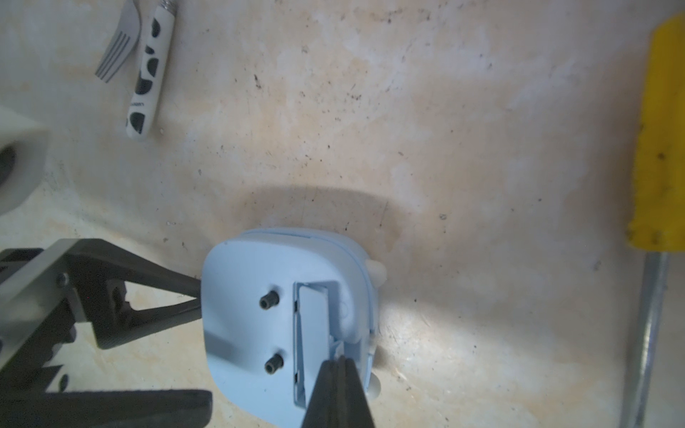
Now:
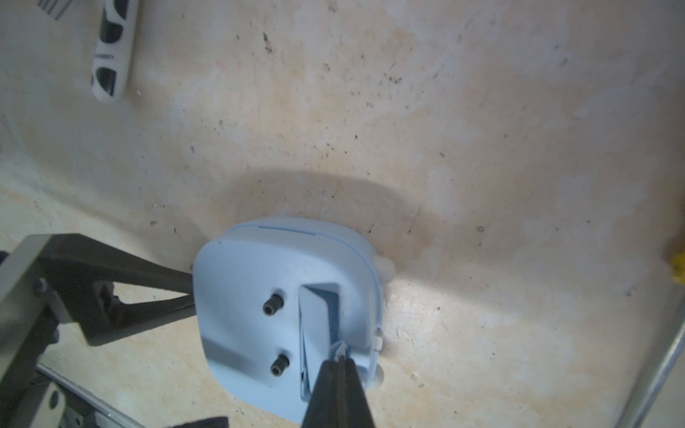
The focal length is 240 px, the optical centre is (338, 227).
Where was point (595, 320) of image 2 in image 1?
[569, 300]
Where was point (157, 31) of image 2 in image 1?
[177, 83]
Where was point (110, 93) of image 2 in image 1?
[139, 132]
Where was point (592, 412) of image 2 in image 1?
[590, 409]
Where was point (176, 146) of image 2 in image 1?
[187, 170]
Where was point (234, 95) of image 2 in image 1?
[233, 124]
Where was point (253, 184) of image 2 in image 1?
[247, 196]
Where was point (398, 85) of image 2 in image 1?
[359, 101]
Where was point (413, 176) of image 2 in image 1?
[378, 174]
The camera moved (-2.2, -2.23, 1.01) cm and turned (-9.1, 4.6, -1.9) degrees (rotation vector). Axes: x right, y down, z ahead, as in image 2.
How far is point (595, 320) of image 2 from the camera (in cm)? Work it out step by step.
Same point in image 1: (569, 300)
Lens distortion: small
Without the rotation = (569, 300) rotated by (9.1, -4.6, 1.9) degrees = (526, 263)
Shift in x = 526 - 595 = -69 px
Pixels from centre = 526 - 338 = 188 px
Depth = (focal length · move right - pixels from centre · move ahead) / shift = (240 · (-2.2) - 188 · 1.01) / (-69) = (-528 - 189.88) / (-69) = -717.88 / (-69) = 10.4 cm
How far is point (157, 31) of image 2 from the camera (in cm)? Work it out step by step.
Same point in image 1: (177, 83)
Lens distortion: small, but non-square pixels can throw off triangulation
Depth ≈ 12.8 cm
